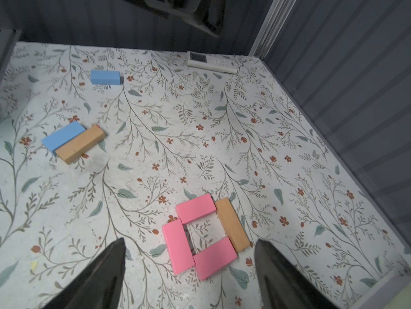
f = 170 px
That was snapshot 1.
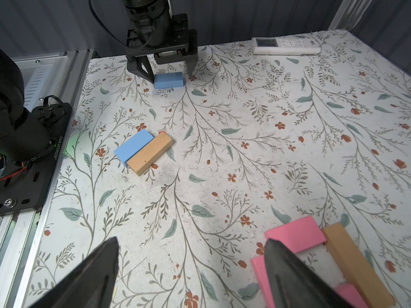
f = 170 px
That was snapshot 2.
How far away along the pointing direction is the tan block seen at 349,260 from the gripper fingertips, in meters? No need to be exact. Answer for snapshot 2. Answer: Something like 0.06 m.
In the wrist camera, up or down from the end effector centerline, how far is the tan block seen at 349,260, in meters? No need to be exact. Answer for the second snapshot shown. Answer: Approximately 0.10 m down.
